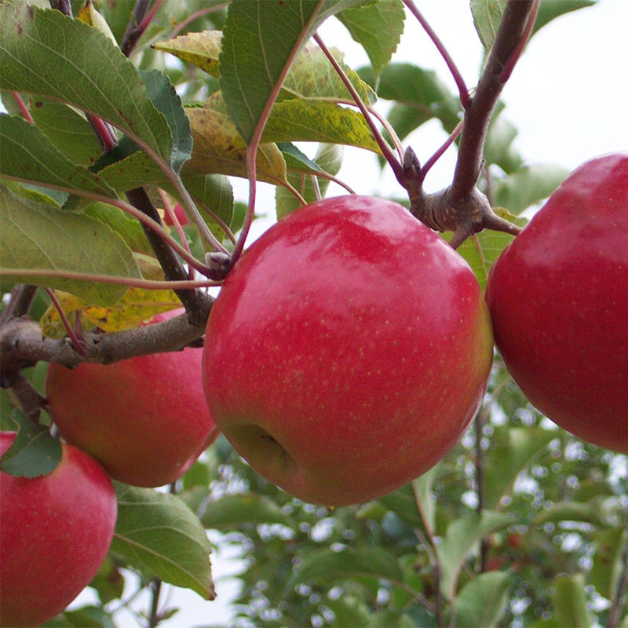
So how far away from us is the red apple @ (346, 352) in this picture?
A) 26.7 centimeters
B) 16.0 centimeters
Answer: A
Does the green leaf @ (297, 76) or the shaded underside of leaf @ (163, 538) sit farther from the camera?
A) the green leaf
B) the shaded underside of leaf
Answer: B
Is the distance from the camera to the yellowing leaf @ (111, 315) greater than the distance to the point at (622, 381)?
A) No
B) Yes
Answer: B
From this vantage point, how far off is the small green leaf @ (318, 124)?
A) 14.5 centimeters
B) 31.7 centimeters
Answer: B
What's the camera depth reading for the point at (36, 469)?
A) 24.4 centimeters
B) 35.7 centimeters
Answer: B
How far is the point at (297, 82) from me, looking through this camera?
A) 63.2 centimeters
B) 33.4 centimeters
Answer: B
